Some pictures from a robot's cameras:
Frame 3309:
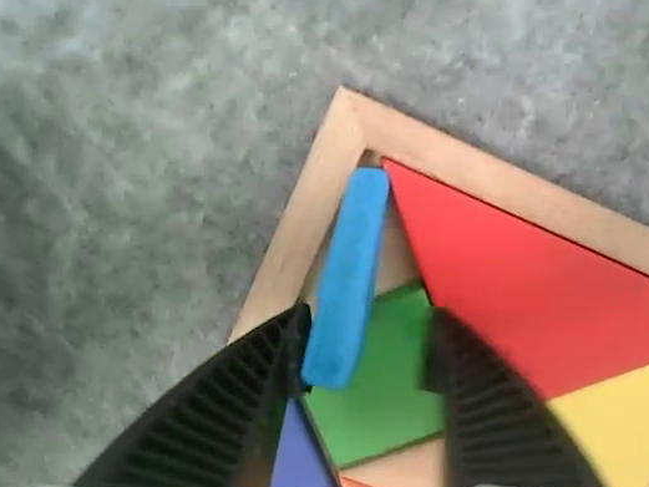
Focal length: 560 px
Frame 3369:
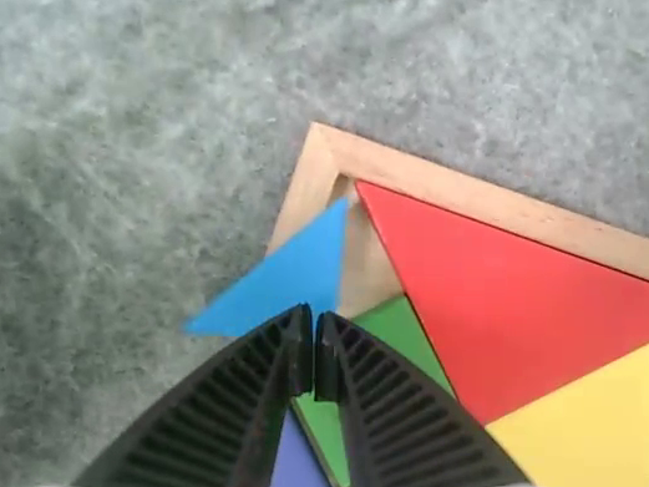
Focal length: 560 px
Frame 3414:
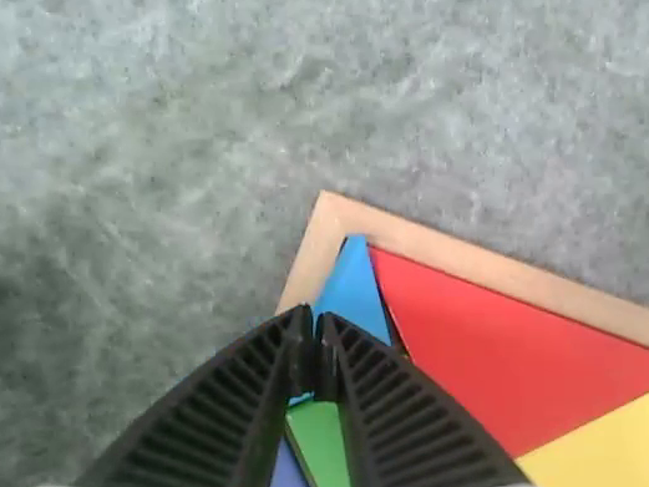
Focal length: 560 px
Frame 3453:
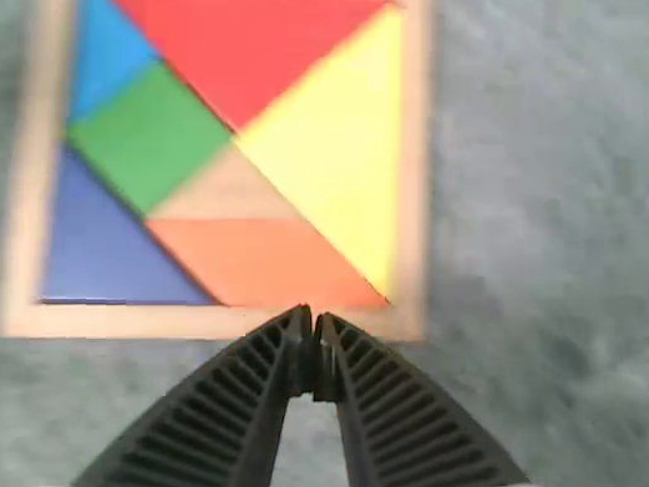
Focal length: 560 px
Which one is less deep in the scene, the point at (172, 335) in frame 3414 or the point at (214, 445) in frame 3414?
point at (214, 445) in frame 3414

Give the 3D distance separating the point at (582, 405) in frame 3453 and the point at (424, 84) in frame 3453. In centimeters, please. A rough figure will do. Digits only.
11

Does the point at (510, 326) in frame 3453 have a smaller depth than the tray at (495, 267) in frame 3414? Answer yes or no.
no

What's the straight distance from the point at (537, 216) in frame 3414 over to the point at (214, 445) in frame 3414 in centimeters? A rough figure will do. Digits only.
11

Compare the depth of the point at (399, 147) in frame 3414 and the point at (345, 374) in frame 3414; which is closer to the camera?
point at (345, 374) in frame 3414

